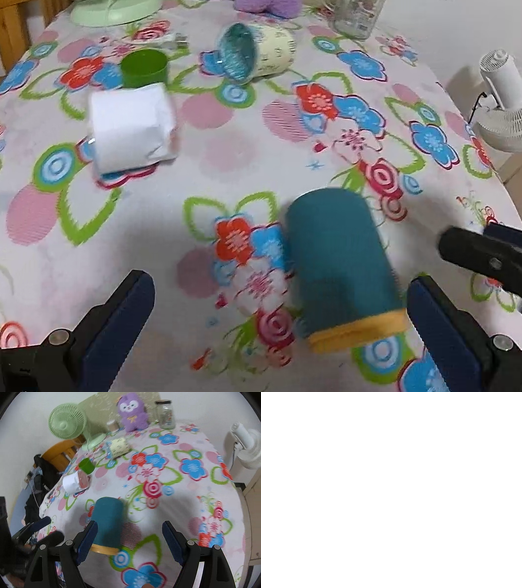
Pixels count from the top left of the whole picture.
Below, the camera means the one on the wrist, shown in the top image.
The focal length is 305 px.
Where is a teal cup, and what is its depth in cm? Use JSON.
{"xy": [337, 261], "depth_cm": 17.8}
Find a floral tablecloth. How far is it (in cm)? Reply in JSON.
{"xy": [226, 147], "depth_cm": 28.0}
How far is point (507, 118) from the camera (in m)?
0.628
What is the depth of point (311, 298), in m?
0.177
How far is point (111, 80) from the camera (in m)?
0.304
